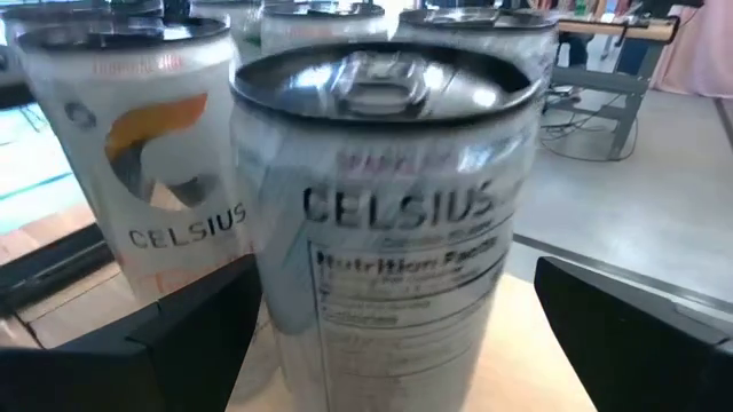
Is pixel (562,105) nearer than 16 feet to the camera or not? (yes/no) yes
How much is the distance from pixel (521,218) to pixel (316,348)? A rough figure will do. around 7 feet
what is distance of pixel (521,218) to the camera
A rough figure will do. around 6 feet
